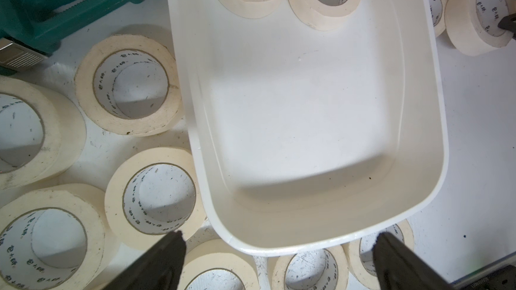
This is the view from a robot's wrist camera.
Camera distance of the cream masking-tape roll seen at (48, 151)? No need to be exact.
0.22 metres
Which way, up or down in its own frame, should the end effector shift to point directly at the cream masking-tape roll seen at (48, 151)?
down
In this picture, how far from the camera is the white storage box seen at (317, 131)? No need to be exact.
0.32 metres
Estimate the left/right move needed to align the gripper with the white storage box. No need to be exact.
0.06 metres to the right
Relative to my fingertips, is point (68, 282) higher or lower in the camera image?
lower
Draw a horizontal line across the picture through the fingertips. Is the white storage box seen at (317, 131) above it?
yes
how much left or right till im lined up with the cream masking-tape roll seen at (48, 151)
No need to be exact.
0.25 metres to the left
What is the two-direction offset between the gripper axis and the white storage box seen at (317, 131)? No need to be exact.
0.06 metres to the right and 0.06 metres down
